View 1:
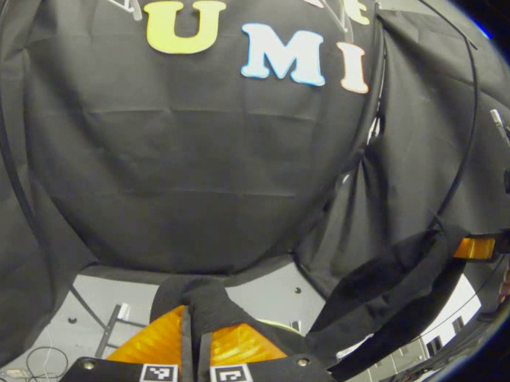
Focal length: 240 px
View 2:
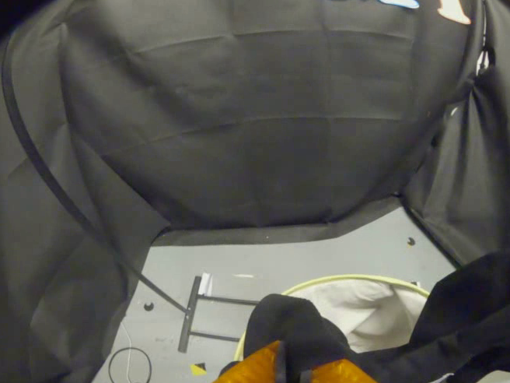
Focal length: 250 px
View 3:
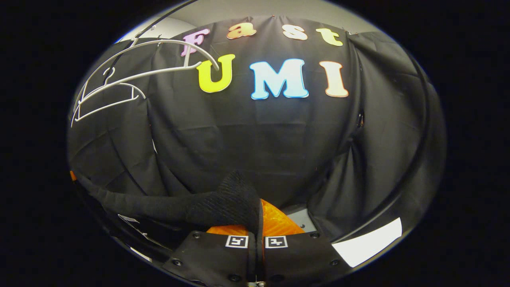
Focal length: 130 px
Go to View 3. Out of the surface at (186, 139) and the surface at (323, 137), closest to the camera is the surface at (323, 137).
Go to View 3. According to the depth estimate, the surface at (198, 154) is 841 mm from the camera.
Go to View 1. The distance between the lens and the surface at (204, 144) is 772 mm.
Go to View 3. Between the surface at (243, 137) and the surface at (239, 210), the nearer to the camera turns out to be the surface at (239, 210).
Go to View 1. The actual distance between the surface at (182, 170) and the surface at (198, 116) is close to 222 mm.
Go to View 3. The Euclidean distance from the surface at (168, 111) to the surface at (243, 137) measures 619 mm.
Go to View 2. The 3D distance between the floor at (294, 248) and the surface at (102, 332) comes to 816 mm.
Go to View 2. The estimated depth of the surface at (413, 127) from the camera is 679 mm.
